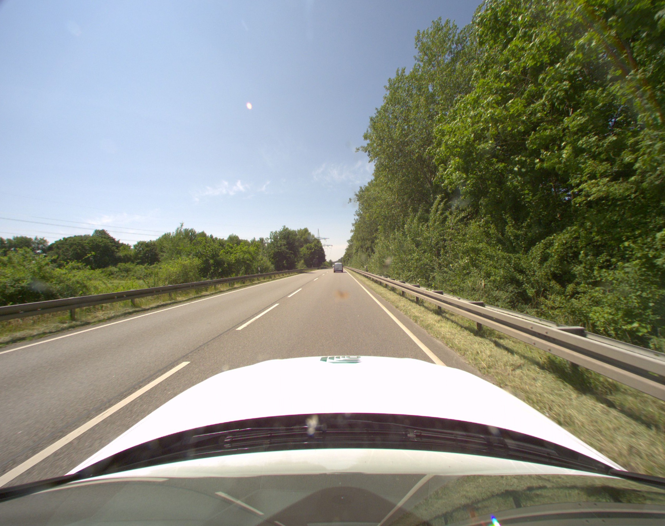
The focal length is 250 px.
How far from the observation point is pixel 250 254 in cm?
2765

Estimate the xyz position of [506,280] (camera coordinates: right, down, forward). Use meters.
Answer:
(6.11, 0.68, 8.98)

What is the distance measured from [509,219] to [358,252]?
42.3 metres

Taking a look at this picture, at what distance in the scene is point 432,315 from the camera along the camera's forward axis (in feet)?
21.3

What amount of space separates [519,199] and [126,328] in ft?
42.8

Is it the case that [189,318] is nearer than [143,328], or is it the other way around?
[143,328]

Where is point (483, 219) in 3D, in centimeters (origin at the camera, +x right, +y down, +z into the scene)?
(638, -179, 1085)

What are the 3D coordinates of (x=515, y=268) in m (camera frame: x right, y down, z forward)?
(6.45, 0.25, 9.01)

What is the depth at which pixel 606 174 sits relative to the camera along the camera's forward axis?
542cm

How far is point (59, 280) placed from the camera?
10181mm

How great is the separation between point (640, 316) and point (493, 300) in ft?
12.6

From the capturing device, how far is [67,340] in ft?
17.1

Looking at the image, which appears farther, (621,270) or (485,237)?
(485,237)

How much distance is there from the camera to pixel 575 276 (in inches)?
284

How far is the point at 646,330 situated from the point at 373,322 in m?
5.46

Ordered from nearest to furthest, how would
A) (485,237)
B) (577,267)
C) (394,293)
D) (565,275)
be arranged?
(577,267)
(565,275)
(485,237)
(394,293)

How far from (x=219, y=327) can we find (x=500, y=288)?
9.60m

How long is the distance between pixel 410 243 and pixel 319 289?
642 cm

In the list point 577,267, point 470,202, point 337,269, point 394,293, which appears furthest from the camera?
point 337,269

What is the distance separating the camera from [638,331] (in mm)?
4900

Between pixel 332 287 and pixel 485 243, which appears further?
pixel 332 287

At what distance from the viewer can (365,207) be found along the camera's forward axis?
69.5 feet

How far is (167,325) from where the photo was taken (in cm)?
645
